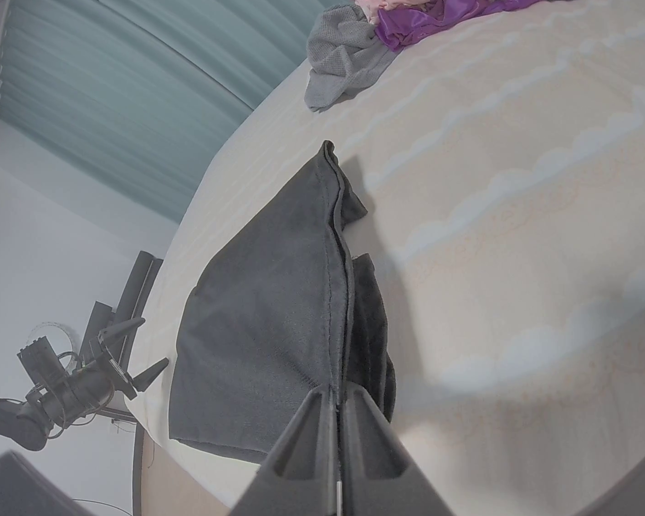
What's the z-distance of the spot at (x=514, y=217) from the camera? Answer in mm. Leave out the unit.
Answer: 92
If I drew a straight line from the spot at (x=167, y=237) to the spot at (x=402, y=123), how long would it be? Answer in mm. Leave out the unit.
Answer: 2749
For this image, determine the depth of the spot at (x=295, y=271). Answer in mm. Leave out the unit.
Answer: 164
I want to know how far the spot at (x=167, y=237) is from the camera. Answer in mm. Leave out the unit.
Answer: 2304
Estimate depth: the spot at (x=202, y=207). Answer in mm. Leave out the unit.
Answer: 721
